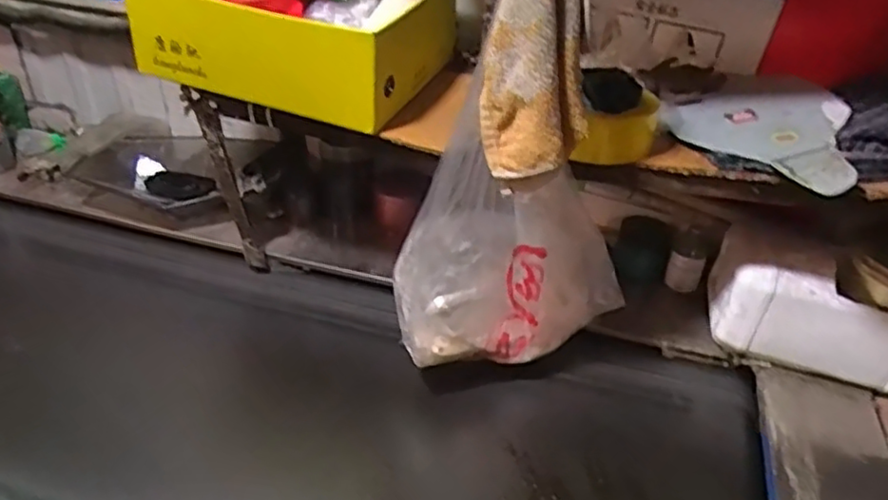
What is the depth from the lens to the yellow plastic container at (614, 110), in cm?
73.9
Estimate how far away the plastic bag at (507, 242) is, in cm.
74.1
